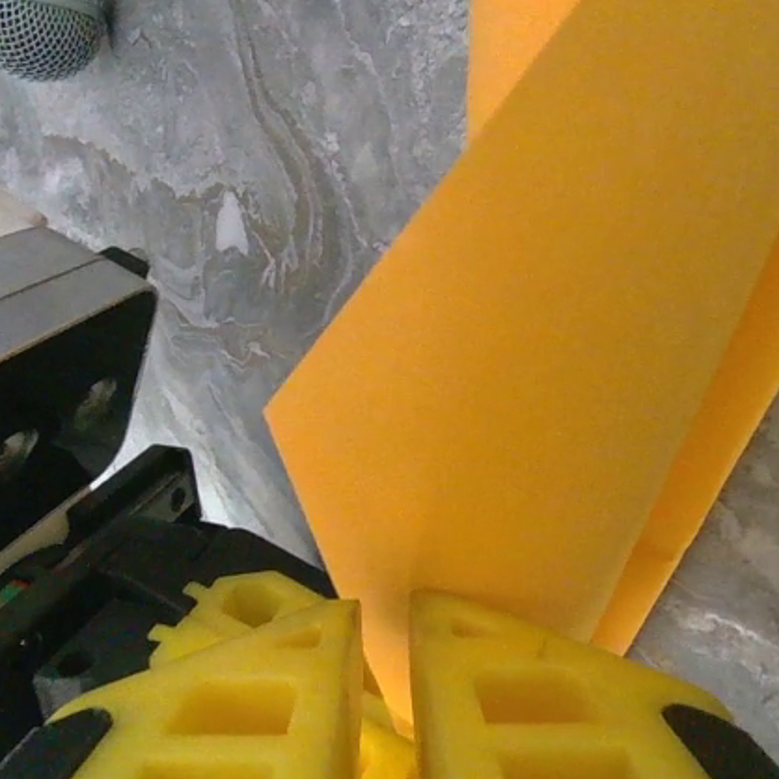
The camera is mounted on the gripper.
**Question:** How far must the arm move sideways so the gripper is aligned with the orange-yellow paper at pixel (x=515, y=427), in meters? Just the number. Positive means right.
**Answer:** 0.013

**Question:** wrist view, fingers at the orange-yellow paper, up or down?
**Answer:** up

